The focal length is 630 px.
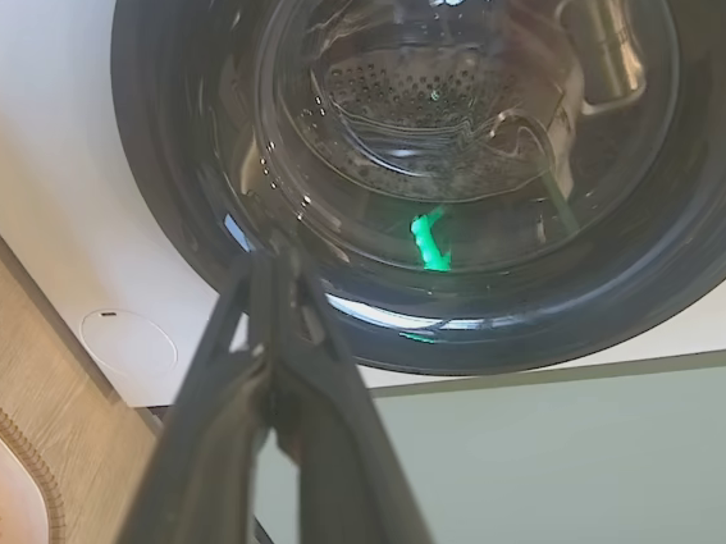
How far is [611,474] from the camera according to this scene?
2.548ft

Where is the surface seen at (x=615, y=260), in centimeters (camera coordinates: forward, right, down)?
(51.1, 19.3, -1.0)

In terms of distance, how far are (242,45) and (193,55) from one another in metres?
0.035

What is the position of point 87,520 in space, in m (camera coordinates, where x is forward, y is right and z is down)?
(0.696, -0.304, 0.275)

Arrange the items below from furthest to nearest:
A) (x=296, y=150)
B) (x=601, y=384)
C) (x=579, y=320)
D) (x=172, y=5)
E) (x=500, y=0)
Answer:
1. (x=601, y=384)
2. (x=579, y=320)
3. (x=296, y=150)
4. (x=500, y=0)
5. (x=172, y=5)

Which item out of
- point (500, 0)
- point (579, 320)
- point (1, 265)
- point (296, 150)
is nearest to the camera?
point (500, 0)

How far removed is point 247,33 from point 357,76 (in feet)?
0.300

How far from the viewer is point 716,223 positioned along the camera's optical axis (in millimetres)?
473

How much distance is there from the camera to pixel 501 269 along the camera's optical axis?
0.533 m

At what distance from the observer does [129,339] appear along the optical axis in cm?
66.0

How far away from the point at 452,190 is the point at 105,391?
1.614 ft

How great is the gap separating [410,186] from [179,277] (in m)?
0.233

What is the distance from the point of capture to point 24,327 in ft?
2.072

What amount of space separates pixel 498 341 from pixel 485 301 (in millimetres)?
38

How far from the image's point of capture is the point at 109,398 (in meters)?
0.751

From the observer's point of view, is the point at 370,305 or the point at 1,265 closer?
the point at 370,305

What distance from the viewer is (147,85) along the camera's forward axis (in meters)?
0.409

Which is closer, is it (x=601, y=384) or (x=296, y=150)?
(x=296, y=150)

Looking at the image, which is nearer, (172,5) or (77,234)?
(172,5)

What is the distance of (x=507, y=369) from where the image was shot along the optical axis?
1.865ft

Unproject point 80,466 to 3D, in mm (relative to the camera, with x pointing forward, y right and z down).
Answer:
(691, -313, 216)

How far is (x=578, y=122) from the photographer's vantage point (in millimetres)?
470

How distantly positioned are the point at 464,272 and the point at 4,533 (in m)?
0.402
